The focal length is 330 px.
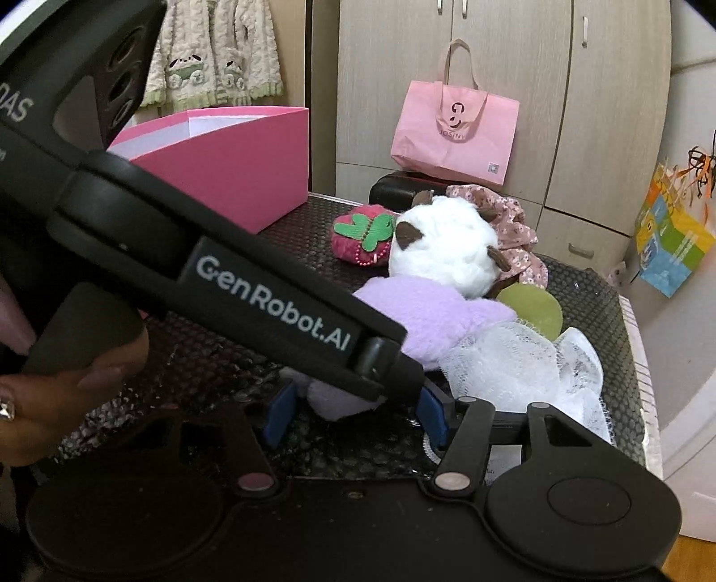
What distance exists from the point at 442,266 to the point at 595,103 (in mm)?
956

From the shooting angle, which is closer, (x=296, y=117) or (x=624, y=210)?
(x=296, y=117)

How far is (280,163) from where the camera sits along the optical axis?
0.957 ft

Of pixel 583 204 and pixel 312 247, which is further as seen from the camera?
pixel 583 204

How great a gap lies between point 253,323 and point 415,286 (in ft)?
0.421

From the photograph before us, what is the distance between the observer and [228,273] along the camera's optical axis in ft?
0.201

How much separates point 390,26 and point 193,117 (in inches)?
29.92

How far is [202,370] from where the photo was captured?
0.598 ft

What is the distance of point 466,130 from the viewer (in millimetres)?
751

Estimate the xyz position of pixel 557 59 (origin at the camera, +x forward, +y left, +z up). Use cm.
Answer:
(59.7, -56.9, 71.0)

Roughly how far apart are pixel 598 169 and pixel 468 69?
488 mm

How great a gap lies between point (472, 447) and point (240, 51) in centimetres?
127.0

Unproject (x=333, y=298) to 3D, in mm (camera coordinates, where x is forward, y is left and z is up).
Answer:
(73, 4, 3)

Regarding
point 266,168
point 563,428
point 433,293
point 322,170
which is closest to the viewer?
point 563,428

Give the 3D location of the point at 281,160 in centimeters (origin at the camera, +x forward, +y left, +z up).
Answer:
(29.2, 6.9, 14.6)

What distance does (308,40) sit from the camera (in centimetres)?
64.3

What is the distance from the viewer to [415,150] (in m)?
0.813

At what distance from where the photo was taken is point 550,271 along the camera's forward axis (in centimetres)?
28.2

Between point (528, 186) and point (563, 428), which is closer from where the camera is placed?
point (563, 428)

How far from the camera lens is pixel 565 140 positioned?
2.417 feet

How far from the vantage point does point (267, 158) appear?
0.273 meters

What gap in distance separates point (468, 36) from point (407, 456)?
3.404ft

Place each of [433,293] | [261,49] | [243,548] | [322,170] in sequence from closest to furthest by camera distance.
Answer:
[243,548] → [433,293] → [261,49] → [322,170]
